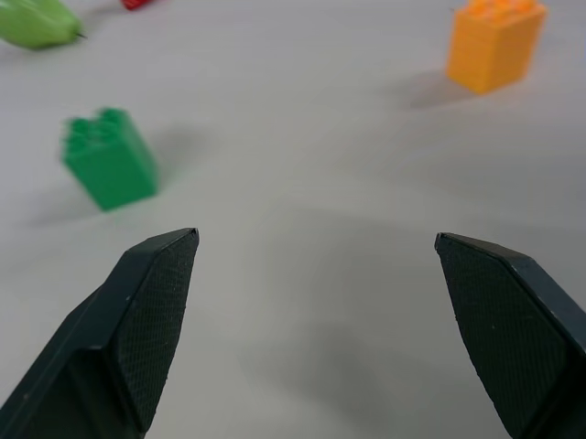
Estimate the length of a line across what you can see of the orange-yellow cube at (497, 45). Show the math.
Physical span ~ 5.0 cm
Opposite edges: (451, 38), (534, 51)
Span in the image = sqrt((534 - 451)**2 + (51 - 38)**2) = 84 px
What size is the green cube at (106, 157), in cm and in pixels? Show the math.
Physical span ~ 5.5 cm
Opposite edges: (87, 118), (129, 202)
Span in the image = sqrt((129 - 87)**2 + (202 - 118)**2) = 94 px
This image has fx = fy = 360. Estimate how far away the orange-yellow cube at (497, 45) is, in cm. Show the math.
Depth = focal length * physical span / span in the image = 360 * 5.0 / 84 = 21.4 cm
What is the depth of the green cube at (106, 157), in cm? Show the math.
Depth = focal length * physical span / span in the image = 360 * 5.5 / 94 = 21.1 cm
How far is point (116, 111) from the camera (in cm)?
21.0
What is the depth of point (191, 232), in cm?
10.1
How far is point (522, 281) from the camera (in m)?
0.070
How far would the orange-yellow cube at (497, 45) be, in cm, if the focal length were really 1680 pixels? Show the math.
Depth = focal length * physical span / span in the image = 1680 * 5.0 / 84 = 100.0 cm
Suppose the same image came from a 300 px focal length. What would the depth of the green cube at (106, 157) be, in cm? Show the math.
Depth = focal length * physical span / span in the image = 300 * 5.5 / 94 = 17.6 cm
